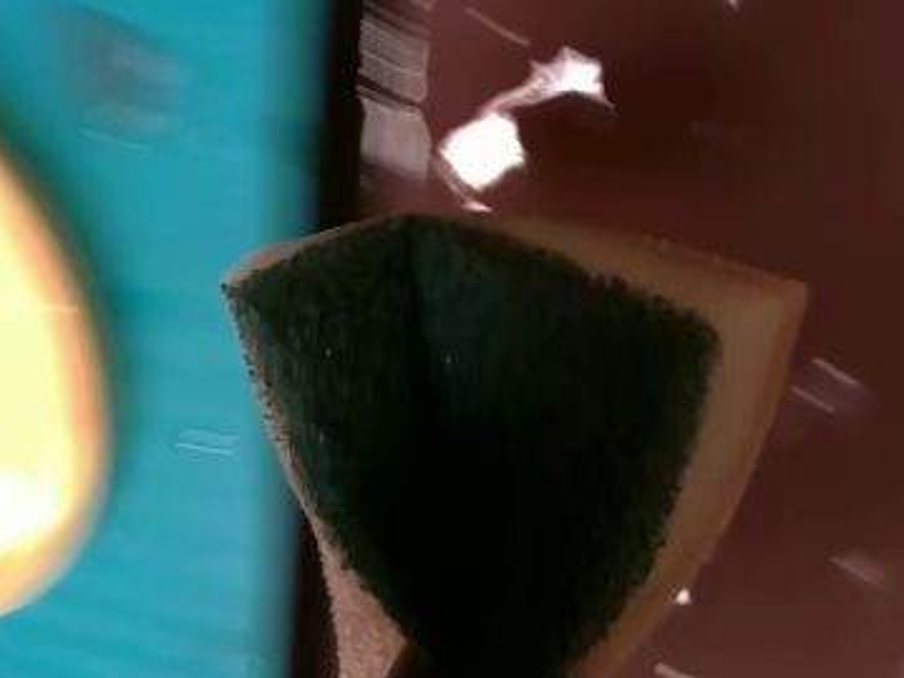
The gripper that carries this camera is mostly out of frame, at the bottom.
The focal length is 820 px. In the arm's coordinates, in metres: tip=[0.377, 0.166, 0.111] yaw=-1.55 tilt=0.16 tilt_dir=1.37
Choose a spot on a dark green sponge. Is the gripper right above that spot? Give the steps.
Dark green sponge: at (484, 381)
Going straight down, the gripper lands at: (548, 339)
Gap right in the picture ~ 0.001 m
Gap up in the picture ~ 0.037 m (measured in the arm's xy plane; from this camera angle, the point appears below the landing spot)
Picture right, in the arm's axes = (cos(yaw), sin(yaw)) = (cos(-1.55), sin(-1.55)) = (0.021, -1.000)
Picture up, in the arm's axes = (-sin(yaw), cos(yaw)) = (1.000, 0.021)
Move = gap right * picture right + gap up * picture up = 0.001 * (0.021, -1.000) + 0.037 * (1.000, 0.021) = (0.037, 0.000) m
New position = tip + move = (0.377, 0.166) + (0.037, 0.000) = (0.414, 0.166) m
Length of the move = sqrt(0.037**2 + 0.000**2) = 0.037 m
Lined up (within 0.02 m)? 0.037 >= 0.02, so no
